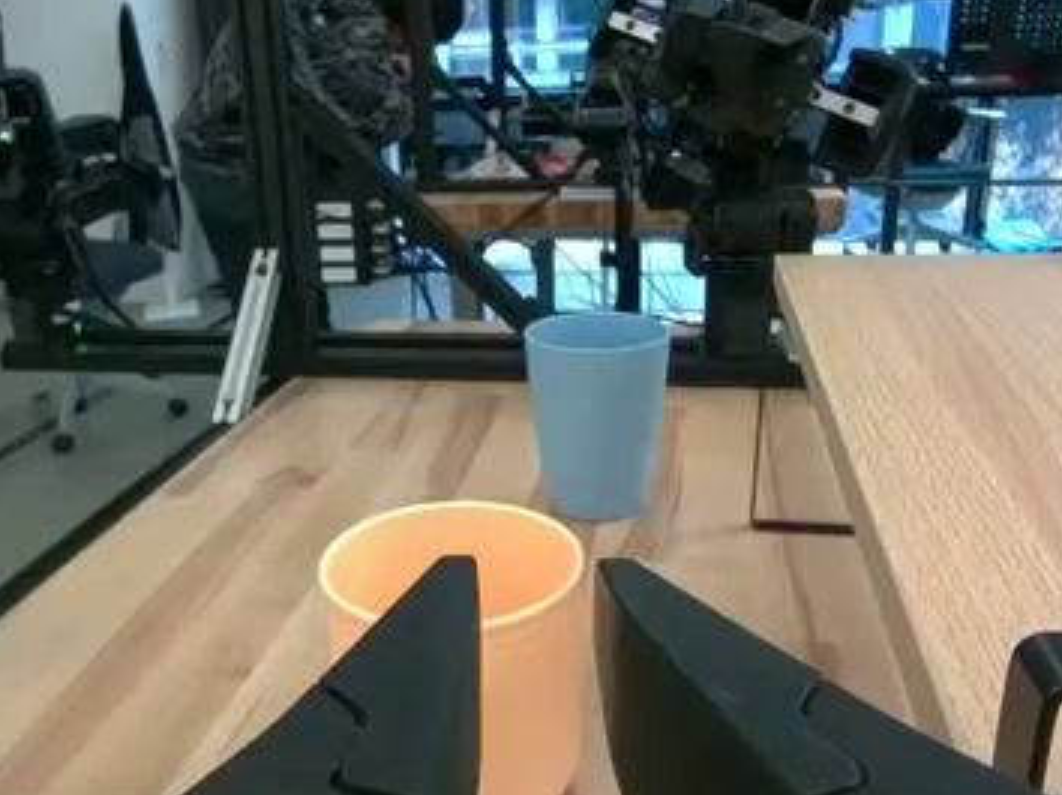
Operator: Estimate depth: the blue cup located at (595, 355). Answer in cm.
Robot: About 49.4 cm.
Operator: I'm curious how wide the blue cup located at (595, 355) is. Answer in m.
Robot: 0.067 m, roughly.
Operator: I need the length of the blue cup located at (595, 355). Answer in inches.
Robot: Roughly 4.6 in at its longest.
